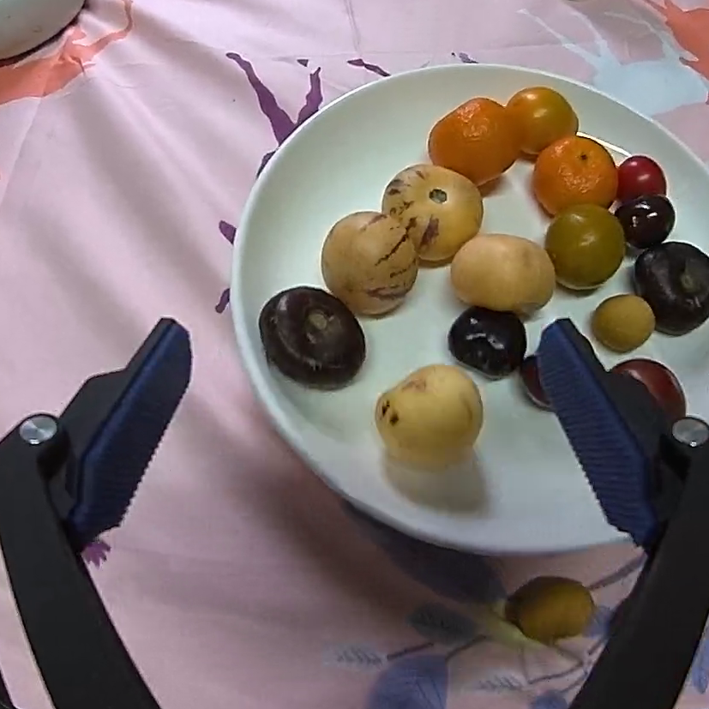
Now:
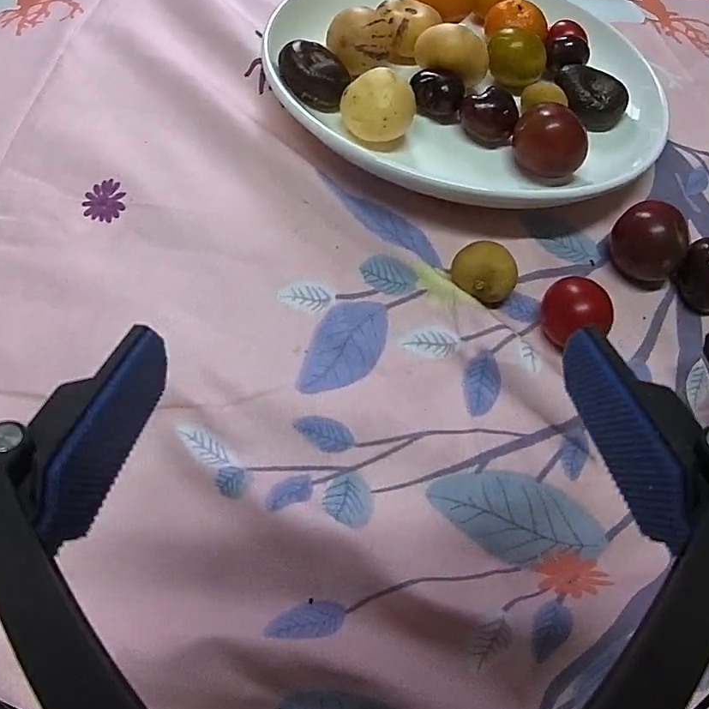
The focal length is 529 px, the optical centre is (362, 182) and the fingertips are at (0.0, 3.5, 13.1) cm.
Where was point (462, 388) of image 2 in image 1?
out of view
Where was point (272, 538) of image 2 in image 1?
out of view
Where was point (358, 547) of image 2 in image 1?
out of view
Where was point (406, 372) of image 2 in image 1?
out of view
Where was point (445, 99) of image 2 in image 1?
[501, 361]
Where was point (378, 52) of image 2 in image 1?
[401, 291]
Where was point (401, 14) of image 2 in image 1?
[425, 207]
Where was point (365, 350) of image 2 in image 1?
[425, 703]
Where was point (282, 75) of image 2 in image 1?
[268, 360]
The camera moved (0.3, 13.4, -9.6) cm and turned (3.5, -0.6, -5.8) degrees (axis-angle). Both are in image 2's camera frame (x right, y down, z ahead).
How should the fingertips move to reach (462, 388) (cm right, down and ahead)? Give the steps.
Same point in image 1: out of view, so can't triangulate
Estimated depth ≈ 19.4 cm
Right of the camera ≈ 3.9 cm
Down from the camera ≈ 8.1 cm
Offset = (right, down, depth) − fingertips = (3.9, 8.1, 19.4) − (0.0, 3.5, 13.1) = (3.9, 4.6, 6.3) cm
Between the fingers? no
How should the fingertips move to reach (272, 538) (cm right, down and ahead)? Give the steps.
Same point in image 1: out of view, so can't triangulate
Estimated depth ≈ 14.6 cm
Right of the camera ≈ -3.0 cm
Down from the camera ≈ 12.0 cm
Offset = (right, down, depth) − fingertips = (-3.0, 12.0, 14.6) − (0.0, 3.5, 13.1) = (-3.0, 8.5, 1.5) cm
Between the fingers? no
